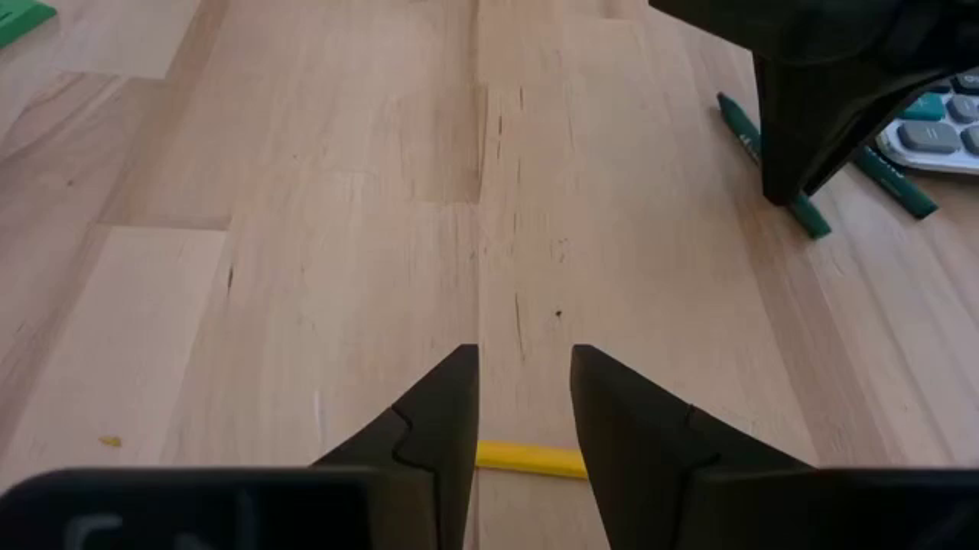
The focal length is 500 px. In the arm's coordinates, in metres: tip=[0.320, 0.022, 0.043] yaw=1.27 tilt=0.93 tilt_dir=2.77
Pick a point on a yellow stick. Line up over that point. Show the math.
Yellow stick: at (526, 456)
Where the gripper would land: (502, 432)
Gap right in the image ≈ 0.008 m
Gap up in the image ≈ -0.008 m
Image right, in the arm's axes = (cos(yaw), sin(yaw)) = (cos(1.27), sin(1.27)) = (0.296, 0.955)
Image up, in the arm's axes = (-sin(yaw), cos(yaw)) = (-0.955, 0.296)
Move = gap right × image right + gap up × image up = 0.008 × (0.296, 0.955) + (-0.008) × (-0.955, 0.296) = (0.010, 0.005) m
Goal = tip + move = (0.320, 0.022) + (0.010, 0.005) = (0.330, 0.027) m
Length of the move = √(0.010² + 0.005²) = 0.011 m
Lined up to begin with (within 0.02 m)? 0.011 < 0.02, so yes
